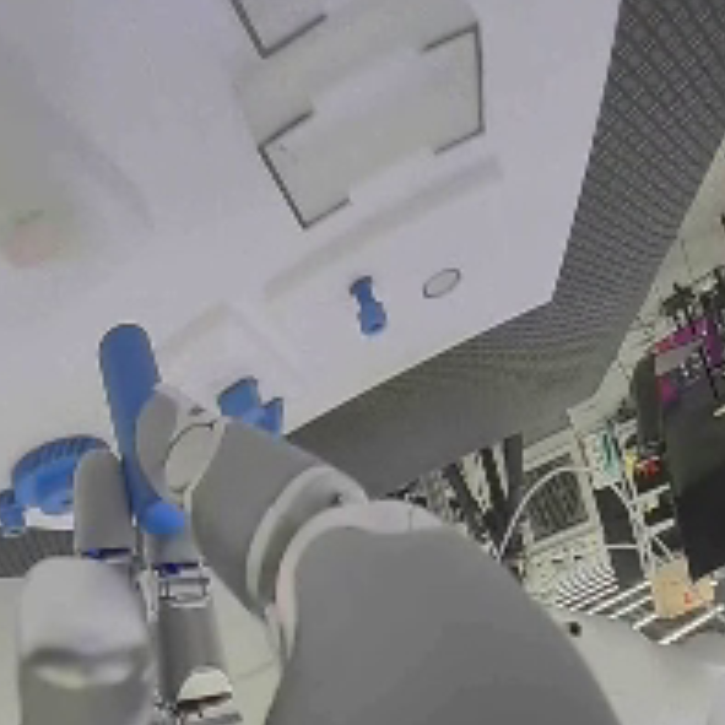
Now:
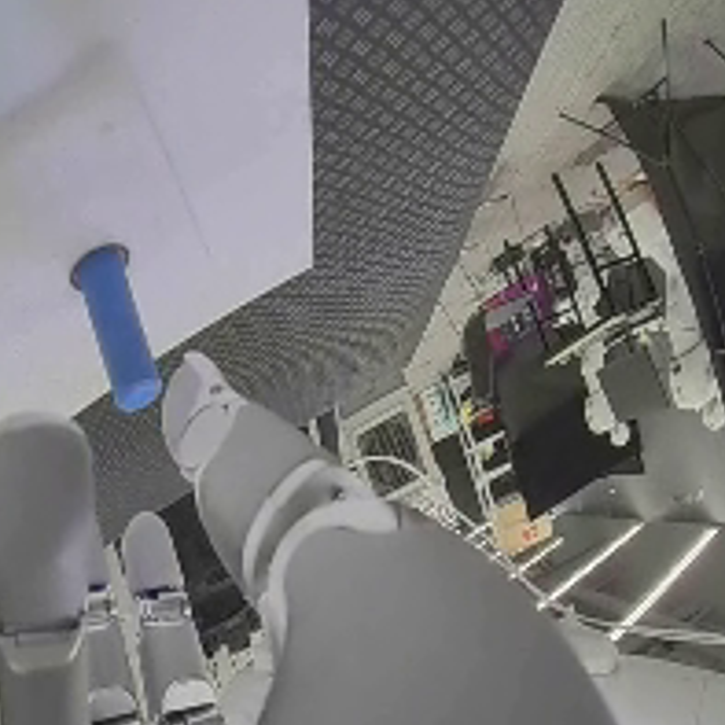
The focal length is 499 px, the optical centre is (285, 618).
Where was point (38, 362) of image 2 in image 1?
[374, 342]
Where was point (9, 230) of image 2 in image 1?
[410, 247]
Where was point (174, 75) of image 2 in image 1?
[523, 176]
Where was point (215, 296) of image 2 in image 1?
[489, 316]
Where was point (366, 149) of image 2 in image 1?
[605, 223]
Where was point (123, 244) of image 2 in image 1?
[459, 271]
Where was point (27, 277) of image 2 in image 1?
[402, 280]
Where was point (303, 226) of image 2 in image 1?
[556, 273]
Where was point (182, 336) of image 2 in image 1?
[459, 344]
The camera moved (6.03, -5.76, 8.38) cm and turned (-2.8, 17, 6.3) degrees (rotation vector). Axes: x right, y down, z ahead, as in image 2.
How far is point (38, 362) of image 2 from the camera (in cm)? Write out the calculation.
Same point in image 1: (374, 342)
Lens distortion: too large to triangulate
Depth ≈ 18.7 cm
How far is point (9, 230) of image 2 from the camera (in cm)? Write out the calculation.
Same point in image 1: (410, 247)
Lens distortion: too large to triangulate
Depth ≈ 11.2 cm
